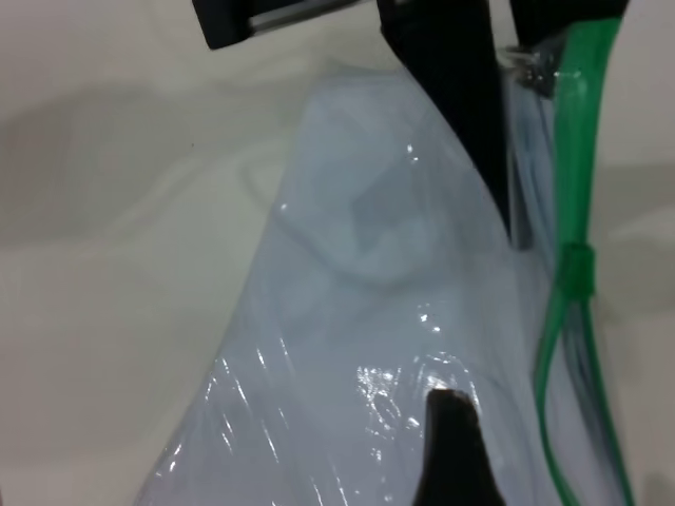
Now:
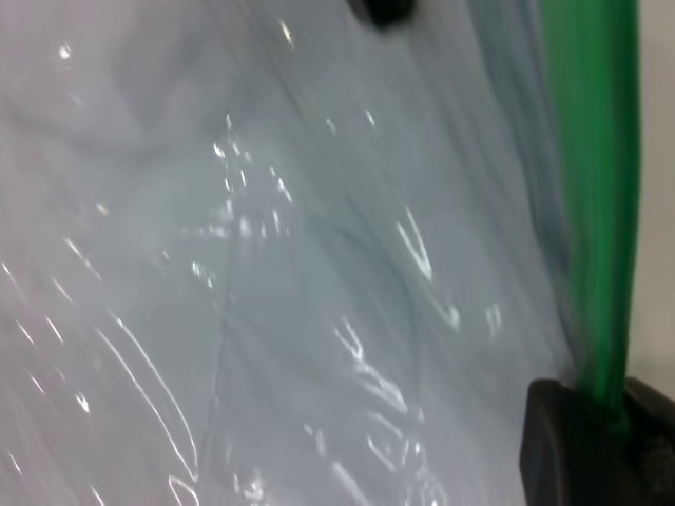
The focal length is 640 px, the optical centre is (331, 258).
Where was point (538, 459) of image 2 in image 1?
on the gripper
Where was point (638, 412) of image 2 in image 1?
on the gripper
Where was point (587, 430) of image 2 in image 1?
on the gripper
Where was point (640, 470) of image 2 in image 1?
on the gripper
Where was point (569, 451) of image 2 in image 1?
on the gripper
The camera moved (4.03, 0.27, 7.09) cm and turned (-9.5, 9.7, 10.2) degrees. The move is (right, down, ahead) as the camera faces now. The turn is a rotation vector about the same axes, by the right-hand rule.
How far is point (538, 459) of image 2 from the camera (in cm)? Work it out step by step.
Match in image 1: it moves with the camera, so can't triangulate
Depth by eye ≈ 11.6 cm
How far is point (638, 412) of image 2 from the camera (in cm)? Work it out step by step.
Match in image 1: it moves with the camera, so can't triangulate
Depth by eye ≈ 11.4 cm
